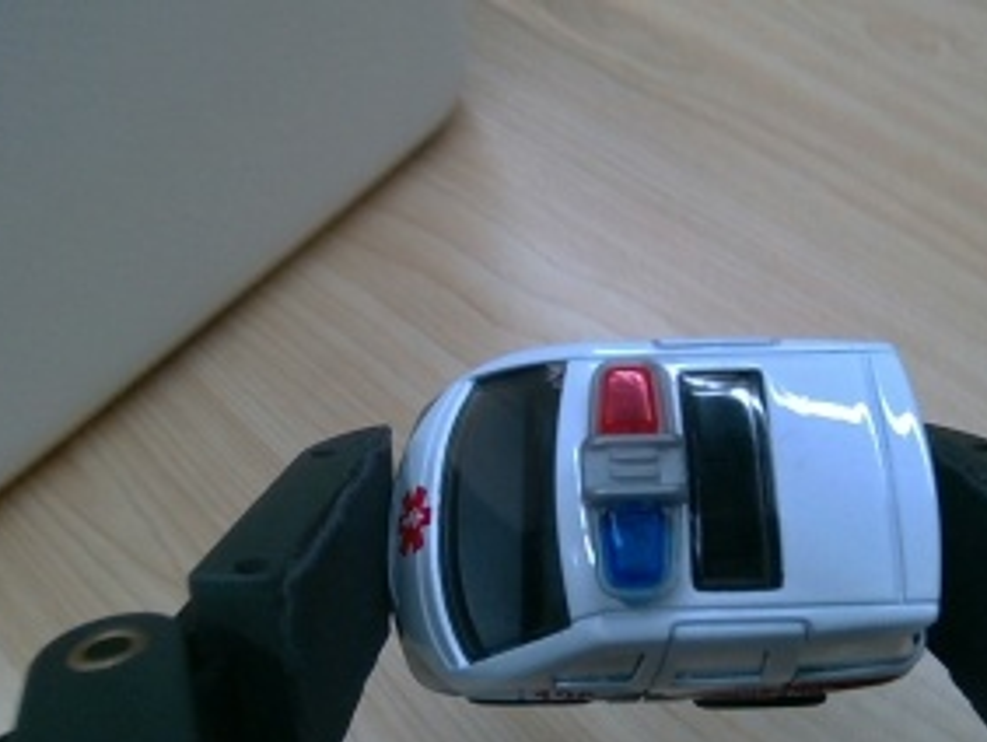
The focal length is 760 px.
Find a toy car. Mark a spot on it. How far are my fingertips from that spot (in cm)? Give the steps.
Where the fingertips would meet: at (636, 463), depth ≈ 11.2 cm
Toy car: at (666, 498), depth ≈ 7.6 cm
Ahead = object depth - fingertip depth = 7.6 - 11.2 = -3.6 cm
Right of the fingertips ≈ 0.0 cm
Down from the fingertips ≈ 0.1 cm
Total distance = √(ahead² + right² + down²) = √((-3.6)² + 0.0² + 0.1²) = 3.6 cm
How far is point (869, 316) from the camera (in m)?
0.224
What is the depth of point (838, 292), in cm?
22.8
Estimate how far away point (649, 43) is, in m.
0.277
